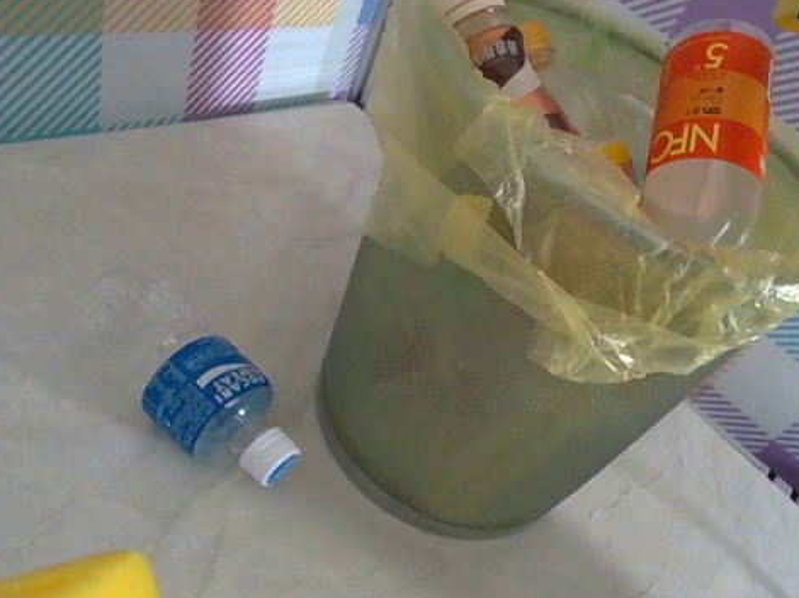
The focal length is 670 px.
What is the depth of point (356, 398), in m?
0.422
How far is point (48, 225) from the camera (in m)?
0.486
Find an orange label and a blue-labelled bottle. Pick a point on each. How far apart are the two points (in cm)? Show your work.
Orange label: at (713, 109), depth ≈ 26.6 cm
Blue-labelled bottle: at (208, 394), depth ≈ 38.0 cm
Difference in the image plane ≈ 27.9 cm
Depth difference = 38.0 − 26.6 = 11.4 cm
Straight-line distance = √(difference in the image plane² + depth difference²) = √(27.9² + 11.4²) = 30.1 cm
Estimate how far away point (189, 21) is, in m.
0.595
